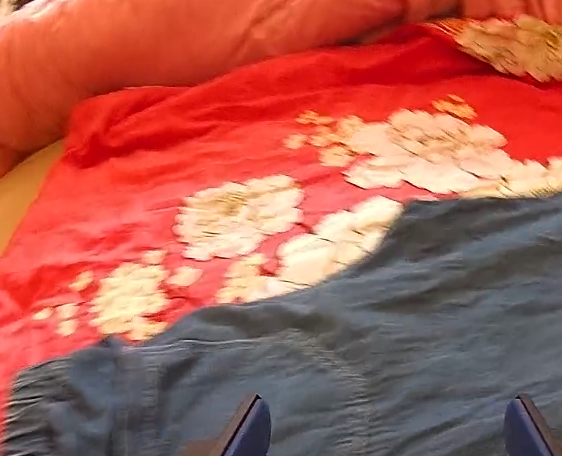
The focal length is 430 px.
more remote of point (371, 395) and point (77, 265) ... Point (77, 265)
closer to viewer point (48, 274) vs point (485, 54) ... Point (48, 274)
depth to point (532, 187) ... 0.30 m
